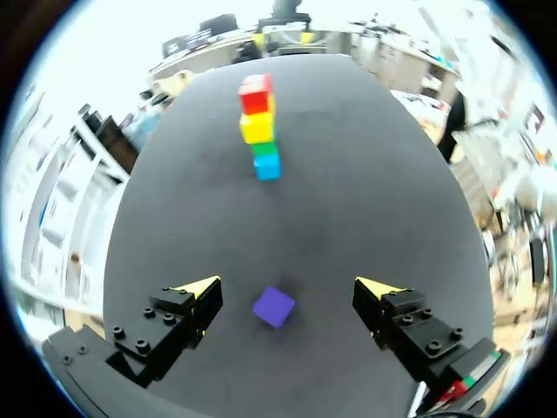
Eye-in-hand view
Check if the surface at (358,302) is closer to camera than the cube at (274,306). yes
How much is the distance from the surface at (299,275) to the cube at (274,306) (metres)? approximately 0.049 m
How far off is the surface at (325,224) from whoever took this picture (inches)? approximately 8.6 in
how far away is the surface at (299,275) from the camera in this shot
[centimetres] approximately 19.3 cm
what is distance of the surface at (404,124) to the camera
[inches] approximately 11.9 in
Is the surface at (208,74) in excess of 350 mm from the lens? yes
